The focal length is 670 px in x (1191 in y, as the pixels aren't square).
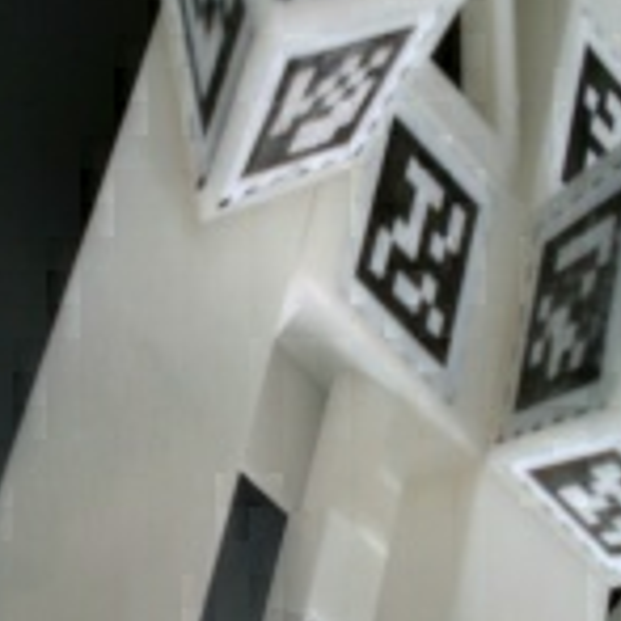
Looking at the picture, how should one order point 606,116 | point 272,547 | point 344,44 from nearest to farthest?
point 344,44 → point 606,116 → point 272,547

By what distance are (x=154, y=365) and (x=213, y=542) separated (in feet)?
0.07

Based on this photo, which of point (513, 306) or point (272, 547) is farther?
point (272, 547)

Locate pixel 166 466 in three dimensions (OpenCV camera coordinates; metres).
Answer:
(-0.027, 0.016, 0.122)

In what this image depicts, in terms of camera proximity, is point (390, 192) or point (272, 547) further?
point (272, 547)

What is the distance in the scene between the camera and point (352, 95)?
117mm

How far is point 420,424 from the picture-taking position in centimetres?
15.3

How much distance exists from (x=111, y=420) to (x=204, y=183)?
0.03 m

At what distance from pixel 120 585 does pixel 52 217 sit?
111 mm

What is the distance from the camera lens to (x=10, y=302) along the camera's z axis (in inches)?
8.30

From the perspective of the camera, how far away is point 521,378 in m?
0.14

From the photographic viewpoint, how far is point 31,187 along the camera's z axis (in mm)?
206

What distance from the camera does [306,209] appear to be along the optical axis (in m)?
0.14

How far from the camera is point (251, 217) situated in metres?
0.13

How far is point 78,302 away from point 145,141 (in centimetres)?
2.2

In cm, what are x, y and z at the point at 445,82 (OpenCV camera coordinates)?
(3.2, -3.0, 16.0)

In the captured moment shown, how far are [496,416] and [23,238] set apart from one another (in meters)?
0.15

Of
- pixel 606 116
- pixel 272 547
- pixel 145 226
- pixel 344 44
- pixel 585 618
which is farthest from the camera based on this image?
pixel 272 547

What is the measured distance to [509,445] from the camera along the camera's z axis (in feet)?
0.46

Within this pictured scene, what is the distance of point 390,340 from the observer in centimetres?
14.1

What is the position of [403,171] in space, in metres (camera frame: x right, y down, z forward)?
(0.020, -0.017, 0.147)

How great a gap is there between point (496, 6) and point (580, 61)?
2.2cm
